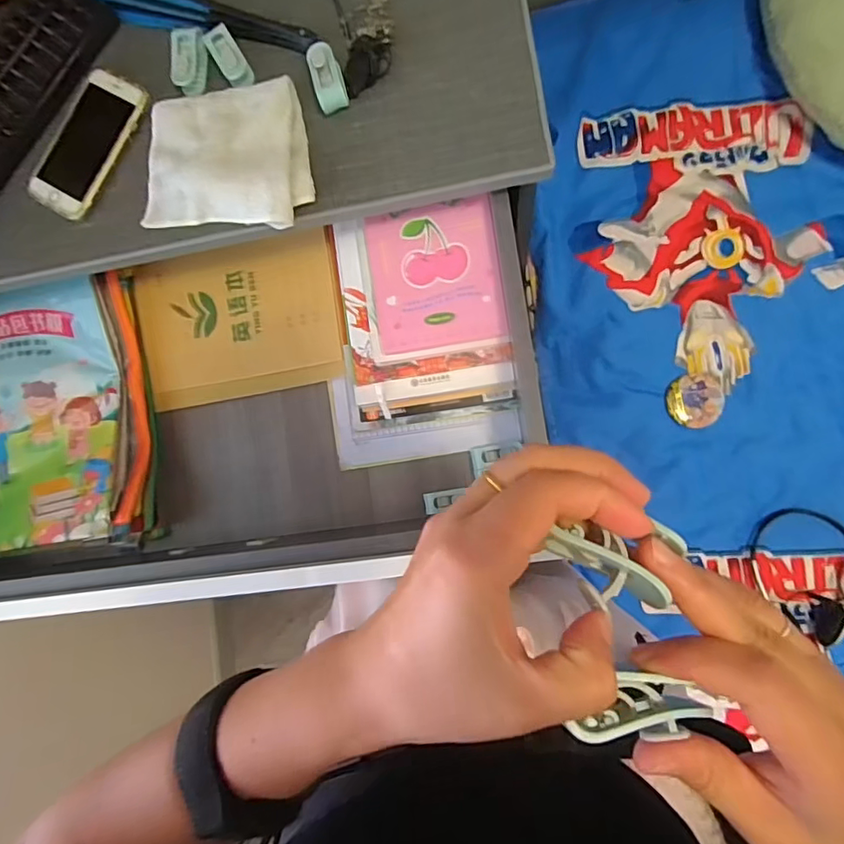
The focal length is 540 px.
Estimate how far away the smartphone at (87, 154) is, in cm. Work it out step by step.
Opposite edges: (125, 79), (50, 210)
True size across the line of sight ≈ 14.3 cm
Size in pixels = √((125 - 50)² + (210 - 79)²) = 151 px
Depth = focal length · true size / size in pixels = 540 · 14.3 / 151 = 51.1 cm
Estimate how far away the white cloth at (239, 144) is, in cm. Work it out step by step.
Opposite edges: (148, 152), (309, 152)
True size across the line of sight ≈ 14.5 cm
Size in pixels = 309 - 148 = 161 px
Depth = focal length · true size / size in pixels = 540 · 14.5 / 161 = 48.6 cm
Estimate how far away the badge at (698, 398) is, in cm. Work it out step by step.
Opposite edges: (664, 401), (725, 401)
True size across the line of sight ≈ 8.1 cm
Size in pixels = 725 - 664 = 61 px
Depth = focal length · true size / size in pixels = 540 · 8.1 / 61 = 71.7 cm
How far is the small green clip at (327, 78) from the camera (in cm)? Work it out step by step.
Opposite edges: (317, 41), (336, 113)
True size across the line of sight ≈ 6.5 cm
Size in pixels = √((336 - 317)² + (113 - 41)²) = 74 px
Depth = focal length · true size / size in pixels = 540 · 6.5 / 74 = 47.4 cm
